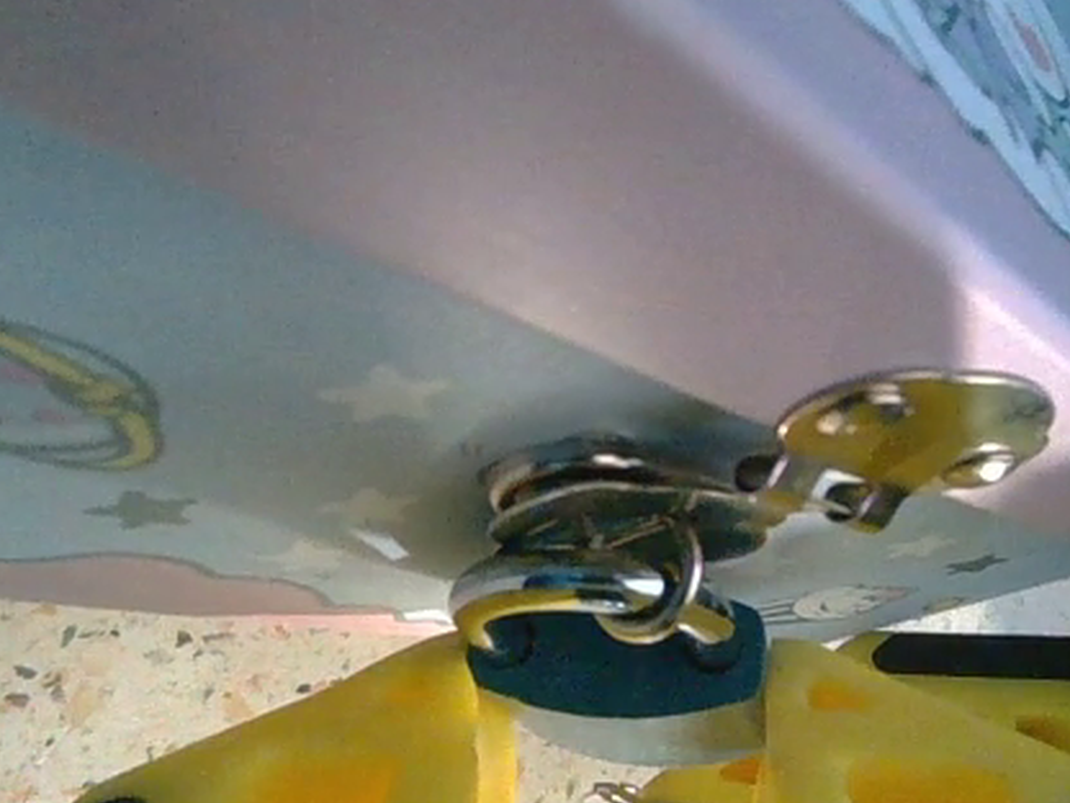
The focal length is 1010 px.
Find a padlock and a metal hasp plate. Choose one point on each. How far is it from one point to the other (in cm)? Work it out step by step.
Padlock: at (618, 662), depth: about 8.1 cm
Metal hasp plate: at (916, 431), depth: about 6.8 cm
Gap in the image plane: about 2.9 cm
Depth gap = 8.1 - 6.8 = 1.3 cm
Straight-line distance = sqrt(gap in the image plane^2 + depth gap^2) = sqrt(2.9^2 + 1.3^2) = 3.2 cm
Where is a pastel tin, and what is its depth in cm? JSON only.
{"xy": [562, 101], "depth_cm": 4.0}
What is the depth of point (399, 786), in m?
0.066
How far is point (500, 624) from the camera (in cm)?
8.2
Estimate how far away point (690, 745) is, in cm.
8.3
